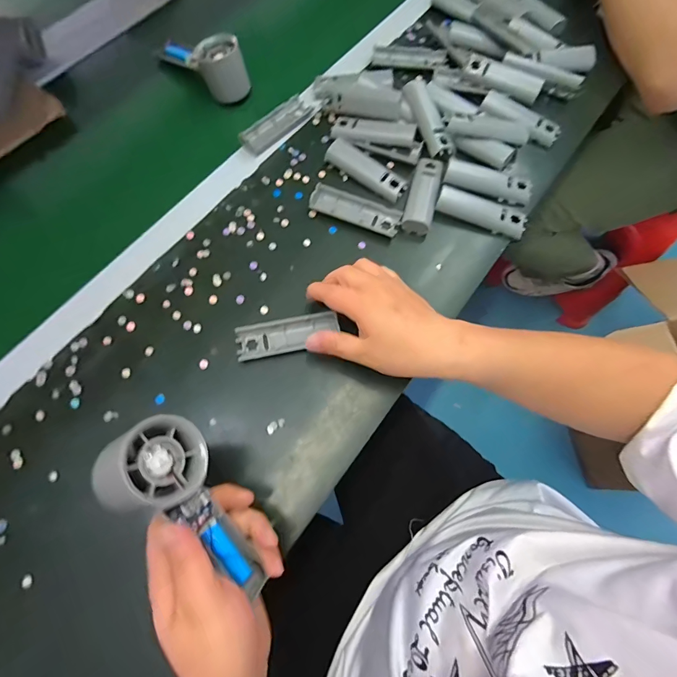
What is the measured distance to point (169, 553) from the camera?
243mm

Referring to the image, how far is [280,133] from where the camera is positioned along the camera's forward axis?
1.593 ft

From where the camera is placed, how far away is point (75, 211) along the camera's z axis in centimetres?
63.4

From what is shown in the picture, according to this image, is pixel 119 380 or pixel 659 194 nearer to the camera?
pixel 119 380

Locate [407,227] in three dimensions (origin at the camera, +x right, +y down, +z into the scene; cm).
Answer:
(8.1, -13.0, 43.9)

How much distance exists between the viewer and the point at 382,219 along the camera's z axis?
1.452 feet

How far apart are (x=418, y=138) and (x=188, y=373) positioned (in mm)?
395

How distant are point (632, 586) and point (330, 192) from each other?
1.471ft

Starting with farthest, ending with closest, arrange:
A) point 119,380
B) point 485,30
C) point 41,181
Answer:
point 41,181 → point 485,30 → point 119,380

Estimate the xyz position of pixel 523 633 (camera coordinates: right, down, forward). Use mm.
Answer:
(122, 195, 248)

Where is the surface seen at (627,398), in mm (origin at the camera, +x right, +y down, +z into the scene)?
(259, 53, 336)

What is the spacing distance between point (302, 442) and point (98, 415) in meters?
0.199

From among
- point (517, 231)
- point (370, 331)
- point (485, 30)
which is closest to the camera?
point (370, 331)

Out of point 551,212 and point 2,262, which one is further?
point 551,212

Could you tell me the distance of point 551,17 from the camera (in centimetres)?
56.6

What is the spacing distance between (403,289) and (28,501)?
1.278 ft

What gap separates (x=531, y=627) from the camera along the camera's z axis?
0.248 meters

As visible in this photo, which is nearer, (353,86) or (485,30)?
(353,86)

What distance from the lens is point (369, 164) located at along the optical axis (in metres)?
0.456

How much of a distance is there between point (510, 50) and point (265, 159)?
37.6 centimetres

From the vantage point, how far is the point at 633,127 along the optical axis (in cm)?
73.9

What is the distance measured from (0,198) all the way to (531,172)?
757 millimetres

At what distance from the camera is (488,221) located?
1.445 ft
